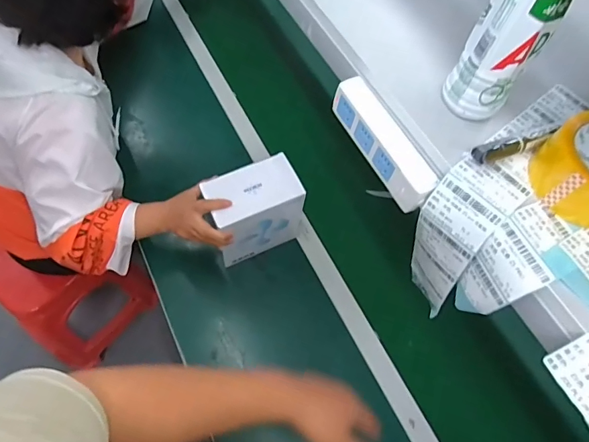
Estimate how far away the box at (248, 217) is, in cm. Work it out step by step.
Opposite edges: (213, 223), (305, 188)
Real span ≈ 18.5 cm
Span in the image = √((305 − 213)² + (223 − 188)²) = 98 px
Focal length ≈ 420 px
Distance from the camera = focal length × real span ÷ span in the image = 420 × 18.5 ÷ 98 = 79.3 cm
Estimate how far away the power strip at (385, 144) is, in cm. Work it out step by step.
Opposite edges: (337, 86), (424, 199)
Real span ≈ 16.8 cm
Span in the image = √((424 − 337)² + (199 − 86)²) = 143 px
Distance from the camera = focal length × real span ÷ span in the image = 420 × 16.8 ÷ 143 = 49.3 cm
